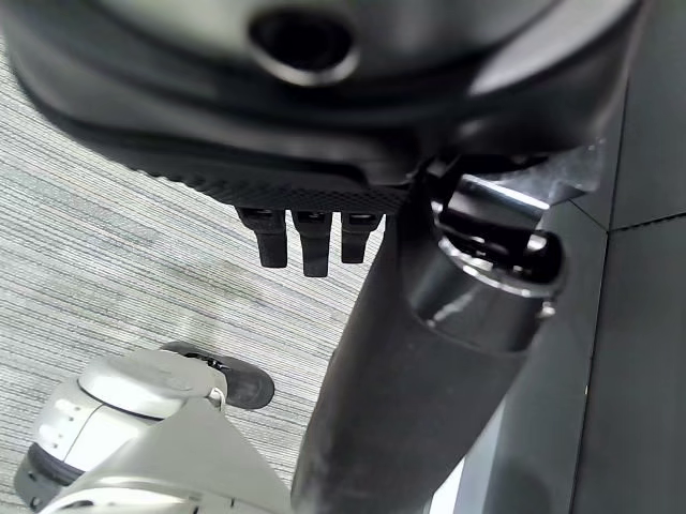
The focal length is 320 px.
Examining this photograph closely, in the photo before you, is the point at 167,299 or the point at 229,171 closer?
the point at 229,171

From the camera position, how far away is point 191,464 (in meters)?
0.151

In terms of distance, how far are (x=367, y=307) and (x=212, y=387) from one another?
28.2 centimetres

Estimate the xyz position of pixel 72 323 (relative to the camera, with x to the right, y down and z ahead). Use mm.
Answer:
(-410, 78, 464)

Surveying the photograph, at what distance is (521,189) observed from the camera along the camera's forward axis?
0.209ft

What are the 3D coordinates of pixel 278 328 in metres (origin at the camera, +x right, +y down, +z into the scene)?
(-0.144, 0.105, 0.580)

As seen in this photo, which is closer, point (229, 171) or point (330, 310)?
point (229, 171)

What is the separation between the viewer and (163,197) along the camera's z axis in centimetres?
51.8

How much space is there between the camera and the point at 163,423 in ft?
0.601

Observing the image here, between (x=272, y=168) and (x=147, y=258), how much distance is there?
54.0 cm

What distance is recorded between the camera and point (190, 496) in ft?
0.420

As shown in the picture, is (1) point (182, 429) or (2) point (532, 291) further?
(1) point (182, 429)

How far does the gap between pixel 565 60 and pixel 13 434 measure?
26.83 inches

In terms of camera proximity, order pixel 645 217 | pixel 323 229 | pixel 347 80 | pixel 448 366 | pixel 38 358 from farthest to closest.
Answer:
1. pixel 645 217
2. pixel 38 358
3. pixel 323 229
4. pixel 448 366
5. pixel 347 80

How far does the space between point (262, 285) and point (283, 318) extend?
0.071m

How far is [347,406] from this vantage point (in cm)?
8.2

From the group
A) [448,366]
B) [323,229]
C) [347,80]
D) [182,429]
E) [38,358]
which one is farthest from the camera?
[38,358]

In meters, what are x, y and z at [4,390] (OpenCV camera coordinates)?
(-0.480, 0.164, 0.431)

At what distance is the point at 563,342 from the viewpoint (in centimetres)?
61.7

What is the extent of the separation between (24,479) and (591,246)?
34.09 inches

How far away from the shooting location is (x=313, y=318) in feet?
1.993

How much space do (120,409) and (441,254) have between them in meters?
0.263

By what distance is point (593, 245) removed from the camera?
68.0cm
